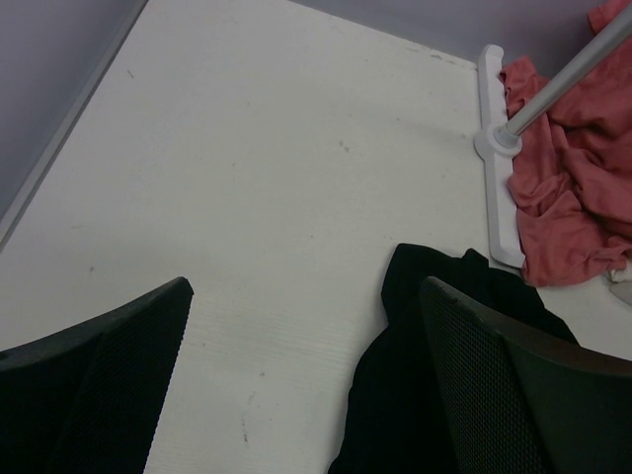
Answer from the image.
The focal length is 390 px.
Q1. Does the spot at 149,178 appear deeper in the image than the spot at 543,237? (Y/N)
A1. N

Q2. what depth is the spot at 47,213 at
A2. 38cm

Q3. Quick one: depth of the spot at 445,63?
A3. 60cm

